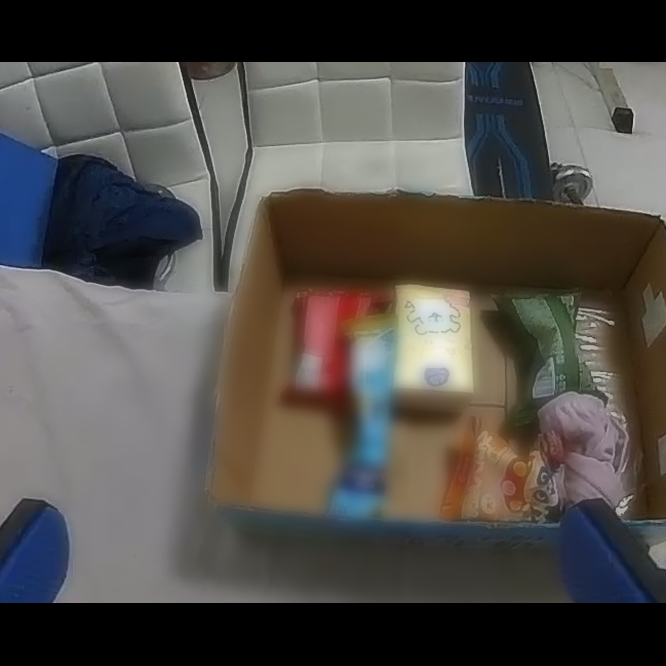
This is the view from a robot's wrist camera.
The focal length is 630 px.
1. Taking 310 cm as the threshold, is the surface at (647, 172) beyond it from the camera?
no
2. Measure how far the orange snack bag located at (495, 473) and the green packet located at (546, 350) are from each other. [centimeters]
The segment joining the orange snack bag located at (495, 473) and the green packet located at (546, 350) has a length of 11.0 cm.
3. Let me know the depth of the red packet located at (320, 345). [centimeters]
Along the camera's viewing axis, the red packet located at (320, 345) is 49.9 cm out.
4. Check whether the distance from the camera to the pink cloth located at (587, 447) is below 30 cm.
no
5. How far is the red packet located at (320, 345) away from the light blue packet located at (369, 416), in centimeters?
The 3D distance between the red packet located at (320, 345) and the light blue packet located at (369, 416) comes to 7.8 cm.
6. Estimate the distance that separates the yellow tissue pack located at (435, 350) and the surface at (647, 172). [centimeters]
As the crow flies, the yellow tissue pack located at (435, 350) to the surface at (647, 172) is 151.2 cm.
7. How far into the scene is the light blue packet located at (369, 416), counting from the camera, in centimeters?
The light blue packet located at (369, 416) is at a depth of 45.1 cm.
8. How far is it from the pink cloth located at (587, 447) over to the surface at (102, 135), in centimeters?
Measured in 3D, the distance from the pink cloth located at (587, 447) to the surface at (102, 135) is 90.4 cm.
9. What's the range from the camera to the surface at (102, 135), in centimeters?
The distance between the lens and the surface at (102, 135) is 98.3 cm.
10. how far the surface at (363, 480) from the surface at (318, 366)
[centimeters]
Taking depth into account, the surface at (363, 480) and the surface at (318, 366) are 9.8 cm apart.
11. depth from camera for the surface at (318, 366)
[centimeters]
From the viewpoint of this photo, the surface at (318, 366) is 49.0 cm away.
